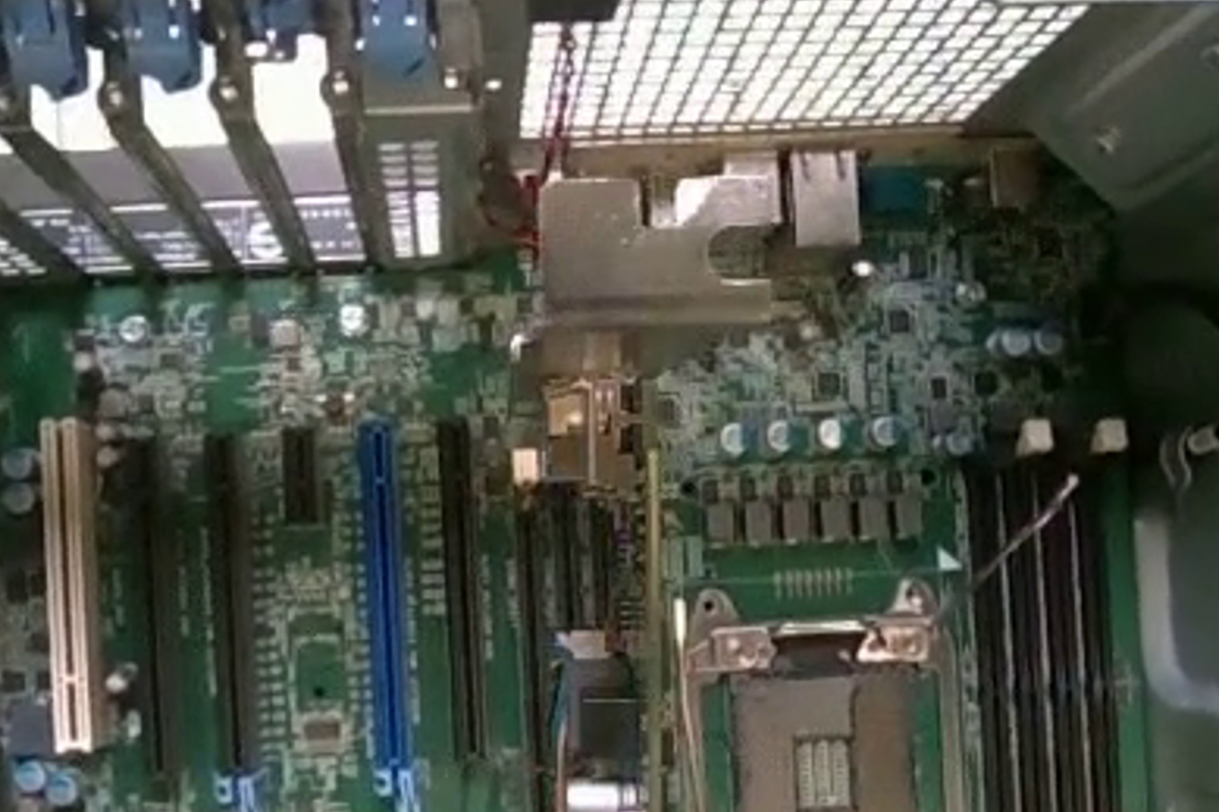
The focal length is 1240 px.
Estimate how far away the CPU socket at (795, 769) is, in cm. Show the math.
Real span ~ 7.5 cm
Opposite edges: (686, 776), (958, 760)
Apparent span = sqrt((958 - 686)**2 + (776 - 760)**2) = 272 px
Distance = focal length * real span / apparent span = 1240 * 7.5 / 272 = 34.2 cm
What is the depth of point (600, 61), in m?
0.245
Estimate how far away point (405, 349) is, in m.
0.335
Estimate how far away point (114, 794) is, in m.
0.327
